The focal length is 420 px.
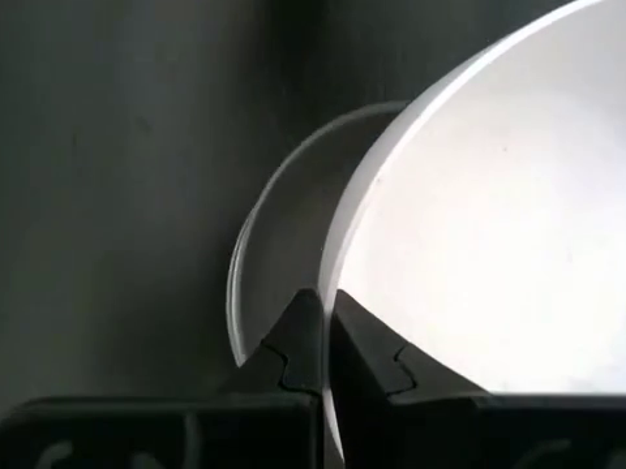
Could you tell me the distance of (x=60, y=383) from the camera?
0.208 metres

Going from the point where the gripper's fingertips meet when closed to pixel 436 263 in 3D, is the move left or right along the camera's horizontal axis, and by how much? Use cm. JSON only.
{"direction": "right", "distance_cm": 3.5}

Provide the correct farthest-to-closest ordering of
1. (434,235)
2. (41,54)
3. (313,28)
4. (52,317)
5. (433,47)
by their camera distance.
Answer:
(433,47)
(313,28)
(41,54)
(52,317)
(434,235)

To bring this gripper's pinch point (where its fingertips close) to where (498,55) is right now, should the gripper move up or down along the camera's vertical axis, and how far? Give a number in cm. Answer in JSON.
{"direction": "up", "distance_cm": 6.5}

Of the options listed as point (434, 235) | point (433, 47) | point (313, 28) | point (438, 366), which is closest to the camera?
point (438, 366)

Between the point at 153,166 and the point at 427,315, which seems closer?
the point at 427,315

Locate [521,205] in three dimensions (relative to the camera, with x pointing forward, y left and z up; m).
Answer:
(0.139, -0.066, 0.009)

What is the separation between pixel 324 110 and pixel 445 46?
117mm

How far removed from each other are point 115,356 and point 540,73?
22.5 centimetres

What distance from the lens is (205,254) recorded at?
24.4 cm

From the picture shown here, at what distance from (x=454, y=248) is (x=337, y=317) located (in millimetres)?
62

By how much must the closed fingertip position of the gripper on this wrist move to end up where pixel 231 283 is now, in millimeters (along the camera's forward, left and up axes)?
(135, 51, -9)

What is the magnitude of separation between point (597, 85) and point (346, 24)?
21.2cm

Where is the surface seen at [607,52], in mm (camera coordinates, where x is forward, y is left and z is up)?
(124, -82, 51)

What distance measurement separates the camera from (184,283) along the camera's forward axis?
0.238m

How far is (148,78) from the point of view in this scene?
25.0 centimetres

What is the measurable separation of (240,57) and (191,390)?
0.681 feet

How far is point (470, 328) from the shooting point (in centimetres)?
14.1

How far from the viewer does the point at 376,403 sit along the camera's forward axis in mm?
63

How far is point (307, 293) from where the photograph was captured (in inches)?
4.03

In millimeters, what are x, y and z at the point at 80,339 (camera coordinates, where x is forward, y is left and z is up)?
(214, 124, -56)

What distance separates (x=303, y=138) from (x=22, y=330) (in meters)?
0.196

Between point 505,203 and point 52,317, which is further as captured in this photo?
point 52,317

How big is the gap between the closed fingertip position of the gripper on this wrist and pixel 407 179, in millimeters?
44

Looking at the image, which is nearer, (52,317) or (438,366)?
(438,366)

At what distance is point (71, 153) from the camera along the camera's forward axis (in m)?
0.229

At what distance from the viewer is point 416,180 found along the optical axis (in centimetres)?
12.2
